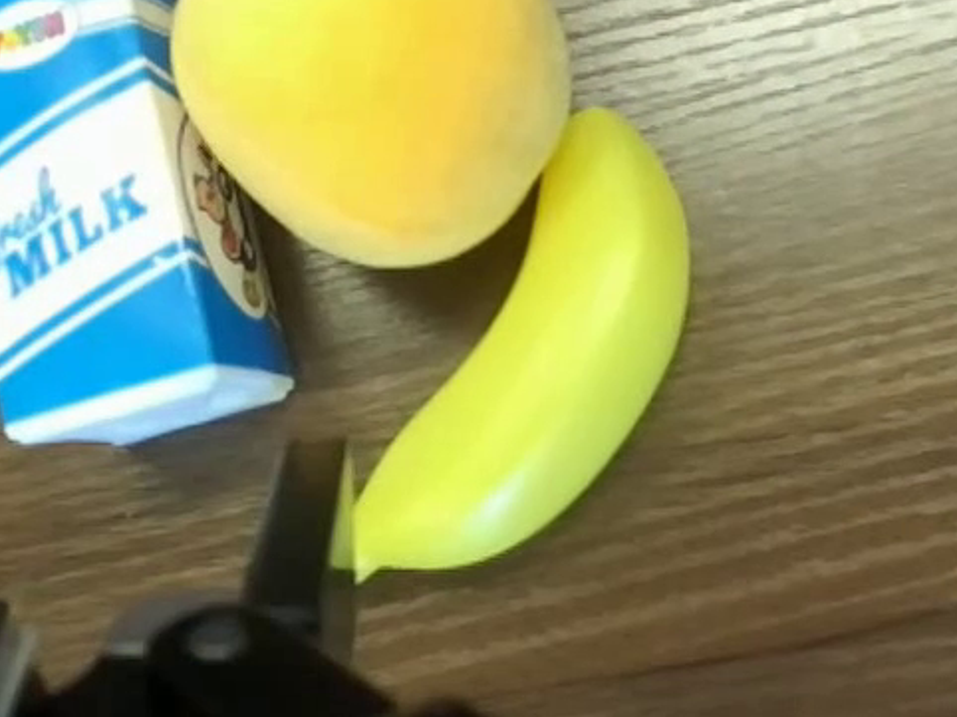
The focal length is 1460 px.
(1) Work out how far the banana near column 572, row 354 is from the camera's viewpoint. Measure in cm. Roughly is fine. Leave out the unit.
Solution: 25
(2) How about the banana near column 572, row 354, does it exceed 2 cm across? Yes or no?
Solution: Yes
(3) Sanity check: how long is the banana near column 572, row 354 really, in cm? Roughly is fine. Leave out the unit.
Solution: 8
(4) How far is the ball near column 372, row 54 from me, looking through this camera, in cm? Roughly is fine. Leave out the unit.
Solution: 22
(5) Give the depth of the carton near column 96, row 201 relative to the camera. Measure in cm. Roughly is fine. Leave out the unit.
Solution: 24
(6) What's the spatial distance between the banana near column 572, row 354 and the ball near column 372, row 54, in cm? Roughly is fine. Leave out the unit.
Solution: 6
